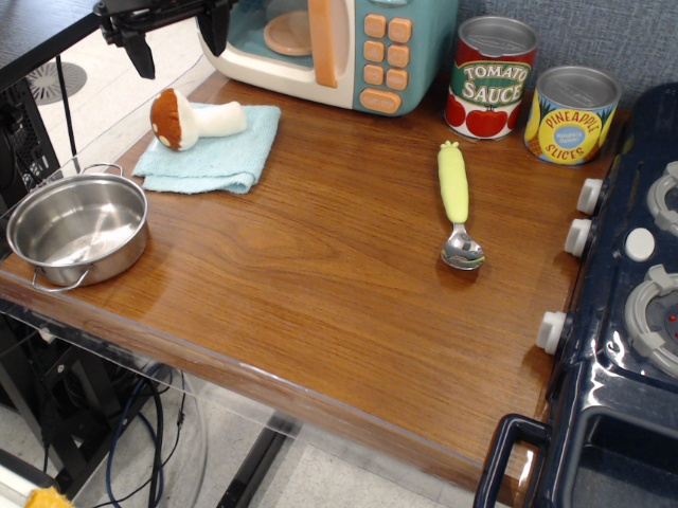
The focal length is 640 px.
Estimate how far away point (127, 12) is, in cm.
43.7
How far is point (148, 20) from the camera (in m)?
0.458
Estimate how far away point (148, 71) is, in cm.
48.7
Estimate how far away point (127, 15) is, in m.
0.449
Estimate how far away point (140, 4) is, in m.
0.440
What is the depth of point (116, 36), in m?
0.454
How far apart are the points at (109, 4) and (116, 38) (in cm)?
2.5
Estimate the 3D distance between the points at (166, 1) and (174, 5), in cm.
0.6
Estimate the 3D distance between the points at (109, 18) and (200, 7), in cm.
6.6
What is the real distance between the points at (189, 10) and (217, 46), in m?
0.040
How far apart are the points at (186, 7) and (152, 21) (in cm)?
2.8
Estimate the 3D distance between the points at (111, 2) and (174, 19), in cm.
4.6
